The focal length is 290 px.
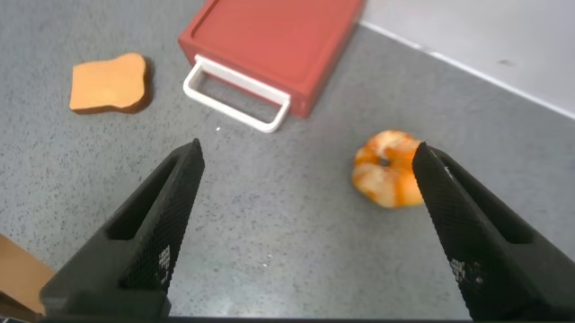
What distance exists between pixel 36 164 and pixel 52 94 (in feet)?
0.383

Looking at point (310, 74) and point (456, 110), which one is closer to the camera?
point (310, 74)

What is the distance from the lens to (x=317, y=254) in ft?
1.261

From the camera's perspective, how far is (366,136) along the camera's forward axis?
43.3 centimetres

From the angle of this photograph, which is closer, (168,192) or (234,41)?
(168,192)

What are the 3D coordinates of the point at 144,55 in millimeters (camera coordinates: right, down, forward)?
(-233, -181, 479)

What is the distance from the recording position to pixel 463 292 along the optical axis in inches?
3.52

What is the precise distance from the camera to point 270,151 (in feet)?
1.402

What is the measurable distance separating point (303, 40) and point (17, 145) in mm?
451

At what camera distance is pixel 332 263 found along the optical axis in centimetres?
38.1

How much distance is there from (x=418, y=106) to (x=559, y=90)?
0.193 m

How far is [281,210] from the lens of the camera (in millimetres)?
402

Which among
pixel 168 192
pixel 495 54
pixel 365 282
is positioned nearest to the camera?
pixel 168 192

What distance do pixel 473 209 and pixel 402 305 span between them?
33.7 cm

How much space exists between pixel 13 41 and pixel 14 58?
36 mm

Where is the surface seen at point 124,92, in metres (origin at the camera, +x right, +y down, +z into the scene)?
(-0.239, -0.107, 0.431)

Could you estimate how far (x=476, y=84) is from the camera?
0.457 meters

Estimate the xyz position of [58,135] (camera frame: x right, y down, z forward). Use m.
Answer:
(-0.344, -0.044, 0.438)

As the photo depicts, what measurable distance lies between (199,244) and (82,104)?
10.78 inches

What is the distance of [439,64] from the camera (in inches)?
18.43

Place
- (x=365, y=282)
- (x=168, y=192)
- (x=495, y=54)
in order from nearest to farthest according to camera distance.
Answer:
1. (x=168, y=192)
2. (x=365, y=282)
3. (x=495, y=54)

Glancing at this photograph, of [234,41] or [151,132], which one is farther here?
[151,132]

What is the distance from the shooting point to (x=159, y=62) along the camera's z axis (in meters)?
0.474
